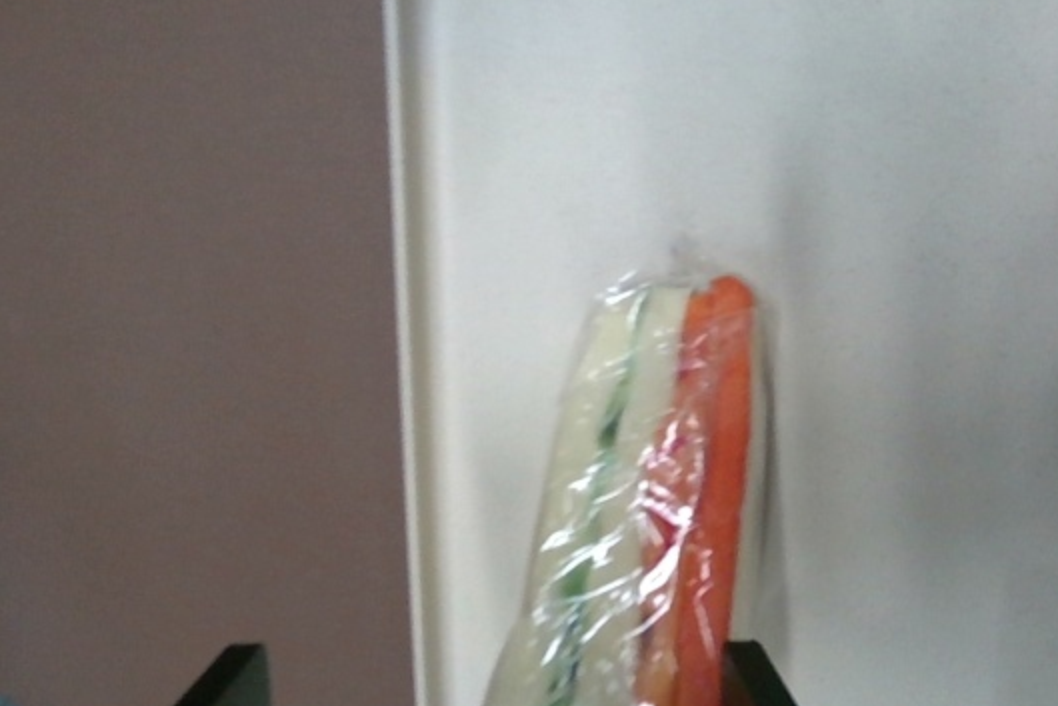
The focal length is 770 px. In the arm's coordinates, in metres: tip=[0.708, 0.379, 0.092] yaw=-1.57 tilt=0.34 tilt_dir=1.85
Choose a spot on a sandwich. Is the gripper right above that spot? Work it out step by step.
Sandwich: at (633, 567)
Going straight down, the gripper lands at: (532, 608)
Error right in the picture ≈ 0.022 m
Error up in the picture ≈ 0.011 m
Picture right, in the arm's axes = (cos(yaw), sin(yaw)) = (cos(-1.57), sin(-1.57)) = (0.001, -1.000)
Picture up, in the arm's axes = (-sin(yaw), cos(yaw)) = (1.000, 0.001)
Move = error right · picture right + error up · picture up = 0.022 · (0.001, -1.000) + 0.011 · (1.000, 0.001) = (0.011, -0.022) m
Target = tip + move = (0.708, 0.379) + (0.011, -0.022) = (0.719, 0.357) m
Distance to move = √(0.011² + (-0.022)²) = 0.025 m
Lined up (within 0.02 m)? 0.025 ≥ 0.02, so no
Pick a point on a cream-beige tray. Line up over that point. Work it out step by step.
Cream-beige tray: at (903, 207)
Going straight down, the gripper lands at: (532, 608)
Error right in the picture ≈ 0.076 m
Error up in the picture ≈ 0.086 m
Picture right, in the arm's axes = (cos(yaw), sin(yaw)) = (cos(-1.57), sin(-1.57)) = (0.001, -1.000)
Picture up, in the arm's axes = (-sin(yaw), cos(yaw)) = (1.000, 0.001)
Move = error right · picture right + error up · picture up = 0.076 · (0.001, -1.000) + 0.086 · (1.000, 0.001) = (0.086, -0.076) m
Target = tip + move = (0.708, 0.379) + (0.086, -0.076) = (0.794, 0.303) m
Distance to move = √(0.086² + (-0.076)²) = 0.115 m
Lined up before moving (within 0.02 m)? 0.115 ≥ 0.02, so no
